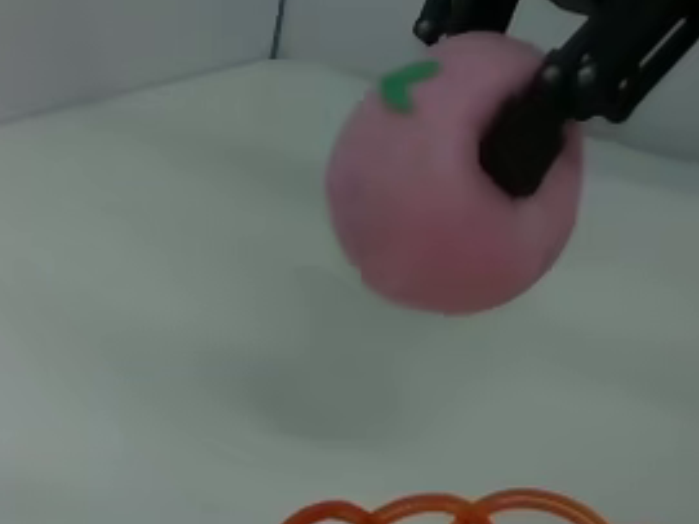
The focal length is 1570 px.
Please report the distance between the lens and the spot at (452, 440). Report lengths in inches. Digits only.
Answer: 18.7
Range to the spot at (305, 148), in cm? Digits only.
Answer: 75.4
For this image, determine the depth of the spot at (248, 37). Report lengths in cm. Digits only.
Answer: 86.9
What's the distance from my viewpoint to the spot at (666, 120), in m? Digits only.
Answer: 0.843
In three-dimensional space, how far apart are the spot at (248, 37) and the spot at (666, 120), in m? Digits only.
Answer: 0.227
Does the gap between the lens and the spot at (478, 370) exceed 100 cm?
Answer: no
